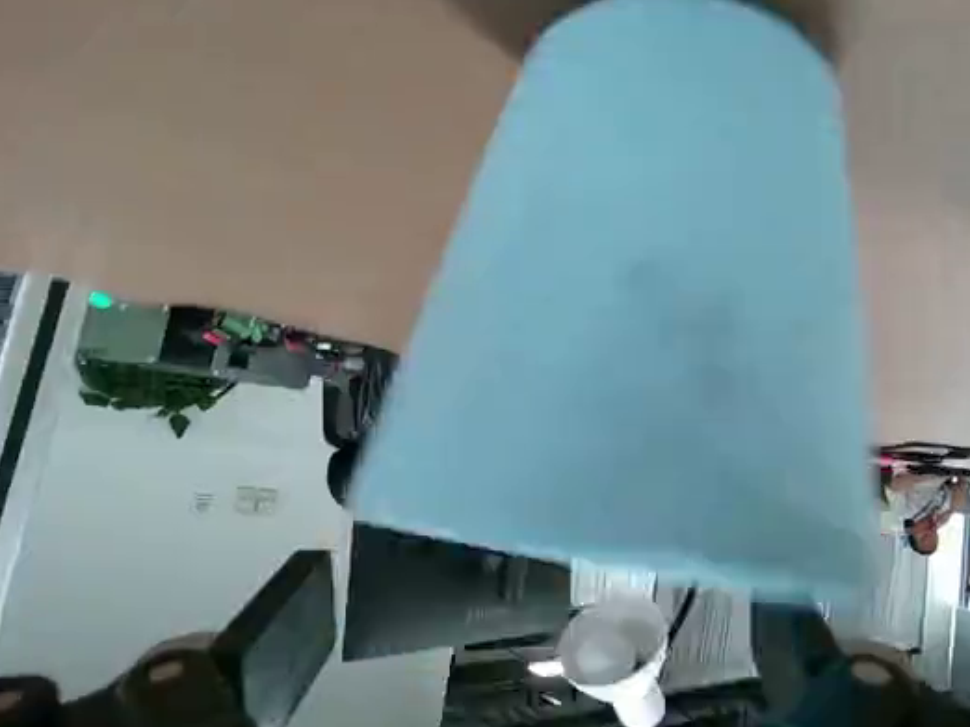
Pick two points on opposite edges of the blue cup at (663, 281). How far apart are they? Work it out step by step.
True size ≈ 5.9 cm
Edge pixels: (448, 246), (863, 314)
Size in pixels = √((863 − 448)² + (314 − 246)²) = 421 px
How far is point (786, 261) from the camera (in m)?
0.091
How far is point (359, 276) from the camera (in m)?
0.357
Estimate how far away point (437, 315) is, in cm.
9.5
